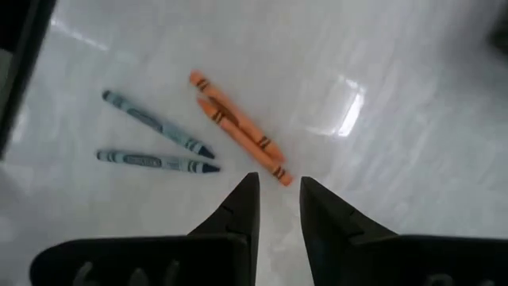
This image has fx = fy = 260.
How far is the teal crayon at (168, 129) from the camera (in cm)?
19.0
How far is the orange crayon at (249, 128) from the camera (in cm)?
18.7
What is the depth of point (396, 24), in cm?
18.3
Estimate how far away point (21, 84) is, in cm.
18.8
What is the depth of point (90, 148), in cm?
19.2
